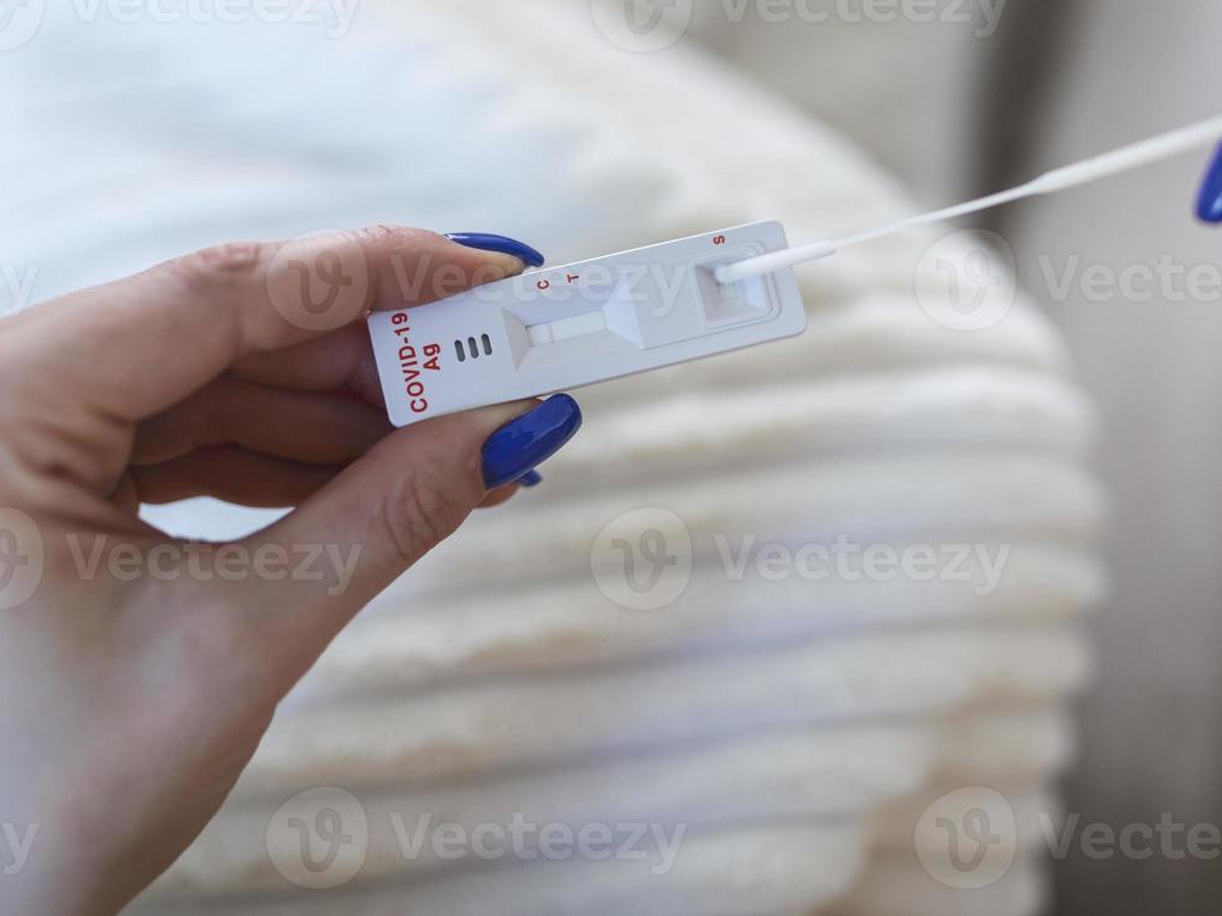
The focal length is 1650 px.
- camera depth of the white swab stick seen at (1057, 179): 0.26 m.
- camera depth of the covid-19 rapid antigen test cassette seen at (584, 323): 0.28 m.
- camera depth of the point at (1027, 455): 0.34 m.
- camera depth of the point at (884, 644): 0.33 m.
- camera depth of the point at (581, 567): 0.32 m.
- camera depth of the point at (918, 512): 0.34 m.
